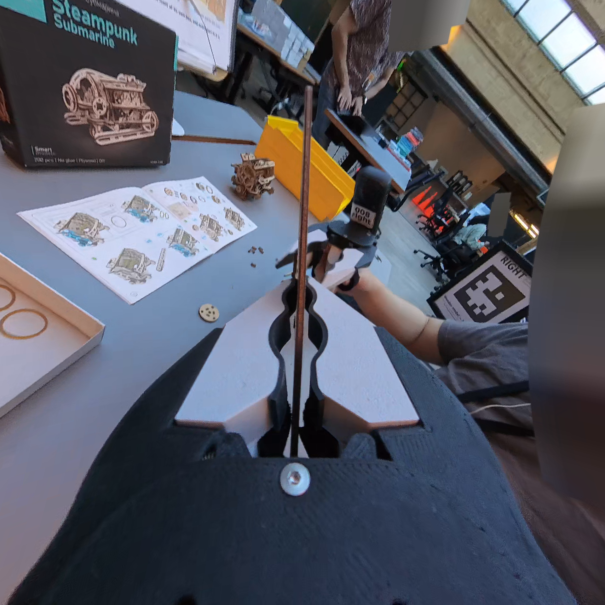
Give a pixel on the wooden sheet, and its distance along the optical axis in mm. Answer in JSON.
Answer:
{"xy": [302, 249], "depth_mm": 119}

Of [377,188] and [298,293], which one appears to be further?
[377,188]

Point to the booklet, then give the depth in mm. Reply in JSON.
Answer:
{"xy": [137, 235], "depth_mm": 329}

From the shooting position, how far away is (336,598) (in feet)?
0.122

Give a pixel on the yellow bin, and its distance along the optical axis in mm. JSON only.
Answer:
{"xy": [326, 180], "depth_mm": 665}

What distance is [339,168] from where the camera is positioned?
2.719 ft

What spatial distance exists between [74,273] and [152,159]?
0.245 meters

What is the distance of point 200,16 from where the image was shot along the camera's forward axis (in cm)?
39.6

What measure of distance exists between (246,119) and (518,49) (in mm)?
7193

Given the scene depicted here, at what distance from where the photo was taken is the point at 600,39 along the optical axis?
2.726m

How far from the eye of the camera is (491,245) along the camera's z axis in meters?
3.925

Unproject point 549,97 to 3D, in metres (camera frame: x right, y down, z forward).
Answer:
(4.810, -3.982, 4.939)

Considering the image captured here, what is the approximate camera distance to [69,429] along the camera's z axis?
0.197 m

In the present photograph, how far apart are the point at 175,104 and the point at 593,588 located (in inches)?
38.59

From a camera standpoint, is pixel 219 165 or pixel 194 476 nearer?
pixel 194 476

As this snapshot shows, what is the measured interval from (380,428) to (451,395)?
24 mm

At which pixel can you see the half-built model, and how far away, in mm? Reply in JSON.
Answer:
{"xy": [252, 176], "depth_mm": 507}

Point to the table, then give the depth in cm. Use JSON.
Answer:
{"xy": [147, 353], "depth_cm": 26.1}

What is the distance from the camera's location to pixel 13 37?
226mm

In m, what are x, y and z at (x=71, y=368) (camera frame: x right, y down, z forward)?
(-0.198, 0.057, 0.218)

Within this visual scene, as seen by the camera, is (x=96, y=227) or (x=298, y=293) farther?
(x=96, y=227)

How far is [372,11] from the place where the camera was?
152.2cm

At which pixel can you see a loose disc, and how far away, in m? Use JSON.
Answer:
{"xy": [209, 312], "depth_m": 0.333}
